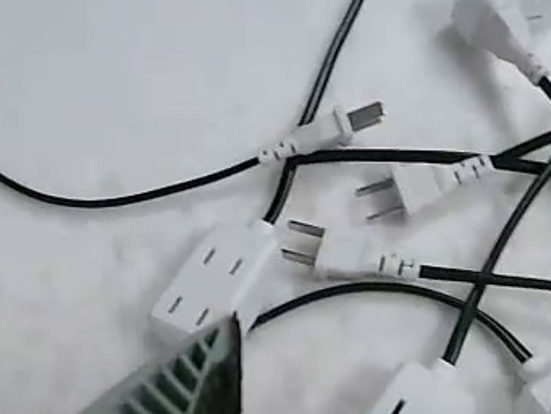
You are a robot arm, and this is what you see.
The surface at (18,348) vs the surface at (277,47): is the first one nearer the camera?
yes

How far from the surface at (18,348) is the surface at (448,102)? Measure in meters.
0.178 m

Compute the norm of the vector from the surface at (335,28) to the surface at (277,47). Measure in meters.
0.025 m

